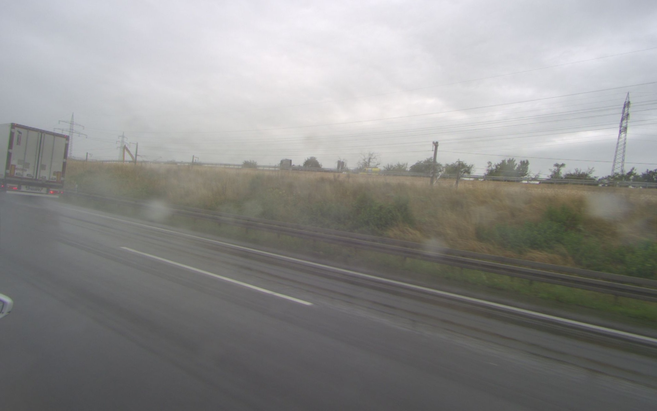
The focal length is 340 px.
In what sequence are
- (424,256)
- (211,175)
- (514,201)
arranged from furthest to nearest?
(211,175) > (514,201) > (424,256)

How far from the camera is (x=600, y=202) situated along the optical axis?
1553 centimetres

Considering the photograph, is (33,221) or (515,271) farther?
(33,221)

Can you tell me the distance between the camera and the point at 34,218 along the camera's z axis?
18.0 metres

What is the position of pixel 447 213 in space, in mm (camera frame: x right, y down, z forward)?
(5965, -70, 17187)

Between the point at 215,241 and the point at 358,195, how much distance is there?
1062 cm

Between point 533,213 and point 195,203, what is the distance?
65.5 feet

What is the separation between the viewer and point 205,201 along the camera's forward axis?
75.3ft

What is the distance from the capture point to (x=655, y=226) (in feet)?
44.2

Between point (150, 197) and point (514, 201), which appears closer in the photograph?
point (514, 201)

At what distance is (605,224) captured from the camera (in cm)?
1402

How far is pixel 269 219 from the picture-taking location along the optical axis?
63.1 ft

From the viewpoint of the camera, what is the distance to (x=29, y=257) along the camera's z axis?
17910 millimetres

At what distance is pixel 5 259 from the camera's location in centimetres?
1722

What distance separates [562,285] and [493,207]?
7504 mm

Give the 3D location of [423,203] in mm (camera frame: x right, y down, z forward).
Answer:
(5050, -571, 18302)

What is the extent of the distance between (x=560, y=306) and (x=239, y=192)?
19927 mm

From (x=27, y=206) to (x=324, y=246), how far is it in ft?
53.5

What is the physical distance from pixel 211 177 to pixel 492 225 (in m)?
22.5

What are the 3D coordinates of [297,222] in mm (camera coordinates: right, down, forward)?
(-1756, 416, 18177)

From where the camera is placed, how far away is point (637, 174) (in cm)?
6714

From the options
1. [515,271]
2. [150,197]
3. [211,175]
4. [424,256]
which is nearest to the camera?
[515,271]

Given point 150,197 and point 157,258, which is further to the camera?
point 150,197
